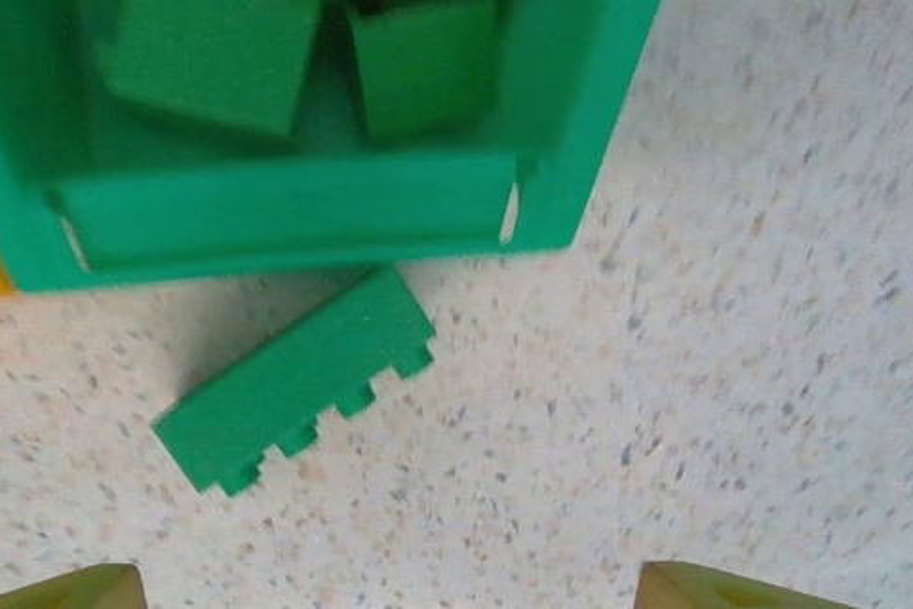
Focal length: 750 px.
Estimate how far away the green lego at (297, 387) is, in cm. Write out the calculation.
True size ≈ 6.3 cm
Endpoints: (180, 466), (419, 306)
Size in the image = √((419 − 180)² + (466 − 306)²) = 288 px
Depth = focal length × true size ÷ size in the image = 750 × 6.3 ÷ 288 = 16.4 cm
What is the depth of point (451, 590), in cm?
20.1
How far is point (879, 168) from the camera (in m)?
0.20
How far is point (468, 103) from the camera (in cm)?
17.0
